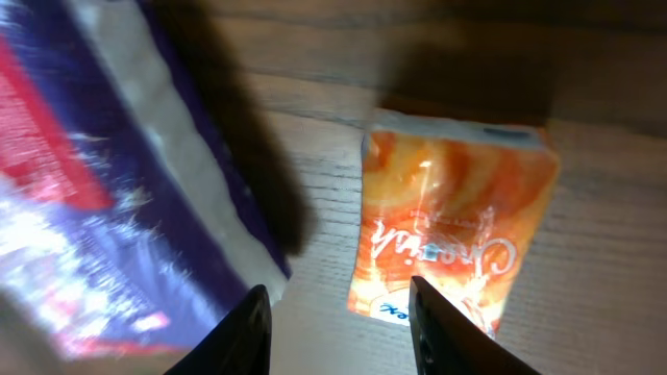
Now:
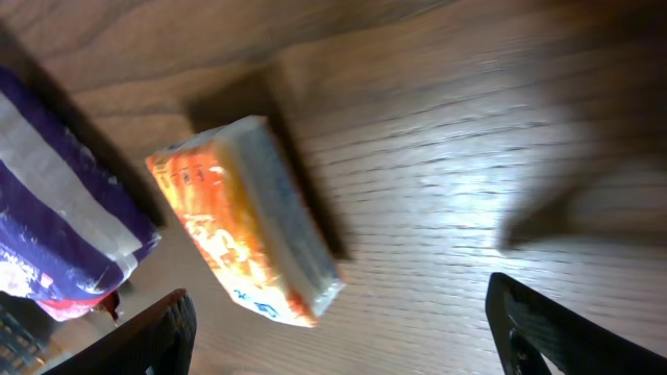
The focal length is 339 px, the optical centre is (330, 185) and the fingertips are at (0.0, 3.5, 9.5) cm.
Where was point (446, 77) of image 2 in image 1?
out of view
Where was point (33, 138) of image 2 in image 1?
[185, 121]
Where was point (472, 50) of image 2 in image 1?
out of view
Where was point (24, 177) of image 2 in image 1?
[180, 178]
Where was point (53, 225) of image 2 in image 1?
[212, 253]
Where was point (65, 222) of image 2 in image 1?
[220, 248]
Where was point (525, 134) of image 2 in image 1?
out of view
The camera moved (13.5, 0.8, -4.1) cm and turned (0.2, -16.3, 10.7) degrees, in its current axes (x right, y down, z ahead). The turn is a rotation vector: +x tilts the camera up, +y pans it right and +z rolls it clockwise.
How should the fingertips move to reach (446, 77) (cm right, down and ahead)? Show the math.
In image 1: out of view, so can't triangulate
Depth by eye ≈ 8.5 cm
Right of the camera = (x - centre x) * depth / focal length = (446 - 330) * 8.5 / 339 = 2.9 cm
Down from the camera = (y - centre y) * depth / focal length = (77 - 185) * 8.5 / 339 = -2.7 cm
From the fingertips = (right, down, depth) - fingertips = (2.9, -2.7, 8.5) - (0.0, 3.5, 9.5) = (2.9, -6.2, -1.0) cm
Would closing now pinch that exact spot? no
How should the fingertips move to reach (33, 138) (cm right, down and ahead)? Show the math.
In image 1: (185, 121)
Lens distortion: small
Without the rotation = (185, 121) rotated by (-0.2, 16.3, -10.7) degrees = (281, 144)
Parallax in x = 281 - 33 = 248 px
Pixels from centre = 281 - 330 = -49 px
Depth = (focal length * move right - pixels from centre * move ahead) / parallax = (339 * 13.5 - (-49) * (-4.1)) / 248 = (4576.5 - 200.9) / 248 = 4375.6 / 248 = 17.6 cm
Right of the camera ≈ -15.6 cm
Down from the camera ≈ -2.5 cm
From the fingertips = (right, down, depth) - fingertips = (-15.6, -2.5, 17.6) - (0.0, 3.5, 9.5) = (-15.6, -6.0, 8.1) cm
Would closing now pinch that exact spot? no
